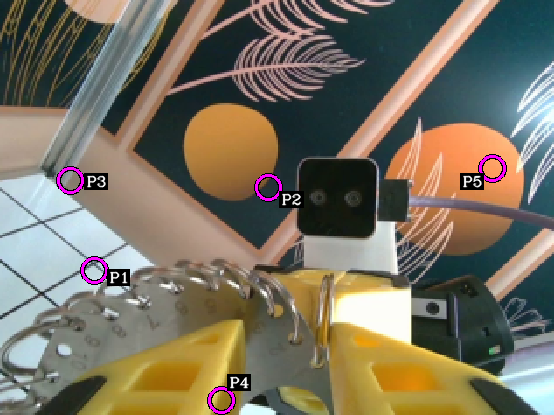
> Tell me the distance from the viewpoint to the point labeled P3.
0.735 m.
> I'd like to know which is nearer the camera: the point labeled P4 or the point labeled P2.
The point labeled P4.
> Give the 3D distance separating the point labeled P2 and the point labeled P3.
0.405 m.
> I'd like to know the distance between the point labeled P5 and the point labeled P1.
0.654 m.
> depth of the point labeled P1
0.549 m.
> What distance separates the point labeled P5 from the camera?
0.598 m.
